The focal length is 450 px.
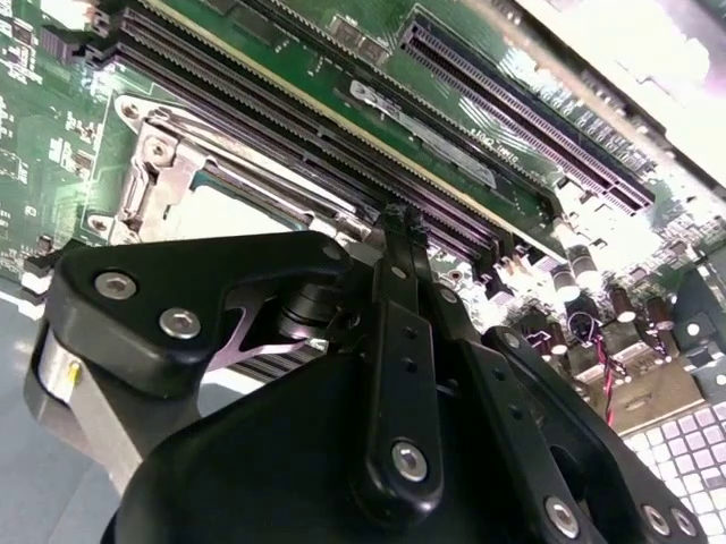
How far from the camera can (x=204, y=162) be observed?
0.473 feet

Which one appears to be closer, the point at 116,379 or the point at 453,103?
the point at 116,379

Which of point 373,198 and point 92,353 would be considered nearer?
point 92,353

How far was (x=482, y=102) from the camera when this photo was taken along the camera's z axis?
0.117m

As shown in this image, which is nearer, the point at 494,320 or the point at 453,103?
the point at 453,103

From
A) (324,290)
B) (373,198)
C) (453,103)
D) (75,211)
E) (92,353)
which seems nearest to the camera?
(92,353)

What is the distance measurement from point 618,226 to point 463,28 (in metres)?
0.086

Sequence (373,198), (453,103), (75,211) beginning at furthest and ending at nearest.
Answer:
(75,211), (373,198), (453,103)

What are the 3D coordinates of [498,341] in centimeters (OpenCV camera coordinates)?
(3.5, 1.8, 11.5)

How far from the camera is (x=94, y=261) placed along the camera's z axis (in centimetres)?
7.5

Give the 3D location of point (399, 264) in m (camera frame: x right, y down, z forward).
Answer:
(0.010, -0.001, 0.122)

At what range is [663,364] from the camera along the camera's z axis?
17.3 centimetres

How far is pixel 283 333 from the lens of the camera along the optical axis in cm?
10.8

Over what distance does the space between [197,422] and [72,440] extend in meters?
0.035

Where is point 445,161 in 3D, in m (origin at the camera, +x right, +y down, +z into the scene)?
(0.022, -0.028, 0.117)

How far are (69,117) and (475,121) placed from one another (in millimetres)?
129

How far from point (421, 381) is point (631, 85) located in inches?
2.13

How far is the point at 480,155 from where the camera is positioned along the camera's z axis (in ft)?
0.437

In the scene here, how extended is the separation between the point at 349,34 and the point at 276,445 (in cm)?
10.4

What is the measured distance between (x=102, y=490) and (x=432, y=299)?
0.158 m

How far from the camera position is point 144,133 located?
140mm

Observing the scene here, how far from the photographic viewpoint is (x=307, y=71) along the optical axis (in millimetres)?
105

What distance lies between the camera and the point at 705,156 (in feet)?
0.197
